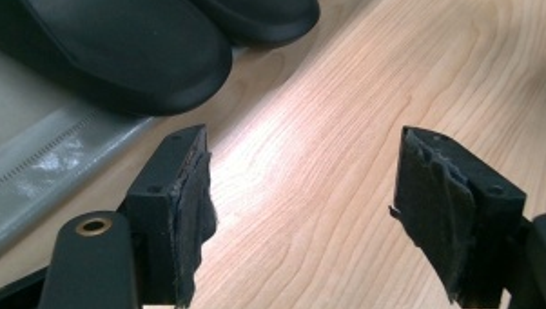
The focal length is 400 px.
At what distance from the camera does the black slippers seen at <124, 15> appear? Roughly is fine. 9 inches
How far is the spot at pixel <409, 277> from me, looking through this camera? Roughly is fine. 9 inches
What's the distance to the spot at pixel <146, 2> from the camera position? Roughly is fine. 9 inches
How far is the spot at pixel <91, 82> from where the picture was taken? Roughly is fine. 8 inches
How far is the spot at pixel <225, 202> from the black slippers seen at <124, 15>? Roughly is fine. 5 inches
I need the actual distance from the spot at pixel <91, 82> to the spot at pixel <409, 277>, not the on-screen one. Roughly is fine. 8 inches
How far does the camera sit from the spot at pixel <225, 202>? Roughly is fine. 9 inches
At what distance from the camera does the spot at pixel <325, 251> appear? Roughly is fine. 9 inches
